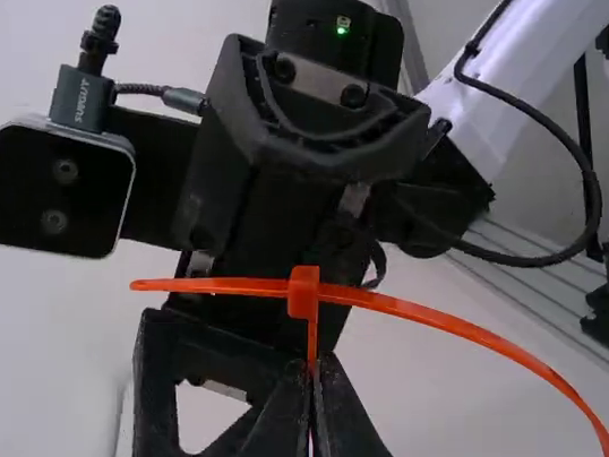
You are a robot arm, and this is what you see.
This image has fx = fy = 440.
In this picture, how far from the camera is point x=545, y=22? Approximately 25.6 centimeters.
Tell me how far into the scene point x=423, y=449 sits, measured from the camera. Looks like 53.8 centimeters.
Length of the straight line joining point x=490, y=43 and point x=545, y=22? approx 3.2 centimeters
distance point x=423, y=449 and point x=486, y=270 Looks like 32.0 centimeters.
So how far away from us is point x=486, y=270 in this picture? Depth: 73.3 centimeters.
